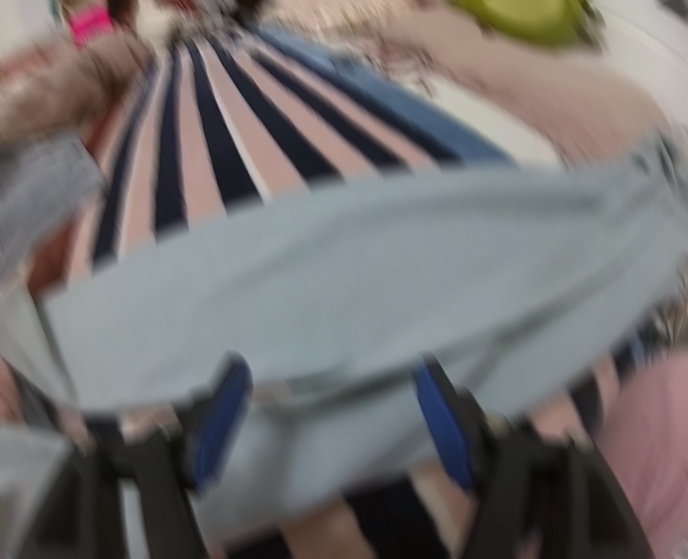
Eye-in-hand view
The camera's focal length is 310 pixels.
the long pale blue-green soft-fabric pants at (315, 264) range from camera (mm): 204
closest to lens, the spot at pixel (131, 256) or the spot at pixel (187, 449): spot at pixel (187, 449)
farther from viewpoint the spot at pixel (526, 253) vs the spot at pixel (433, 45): spot at pixel (433, 45)
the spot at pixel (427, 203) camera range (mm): 234
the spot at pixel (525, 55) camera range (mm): 374
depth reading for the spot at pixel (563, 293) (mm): 176
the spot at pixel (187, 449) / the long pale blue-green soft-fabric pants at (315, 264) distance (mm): 151
